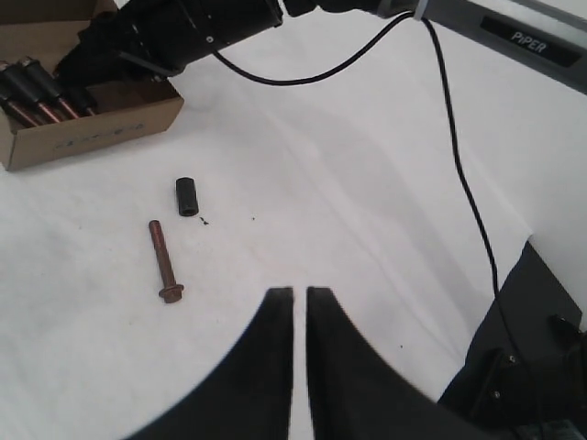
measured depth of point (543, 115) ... 71.9 cm
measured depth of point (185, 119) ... 47.7 cm
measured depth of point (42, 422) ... 29.1 cm
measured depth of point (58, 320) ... 32.3 cm
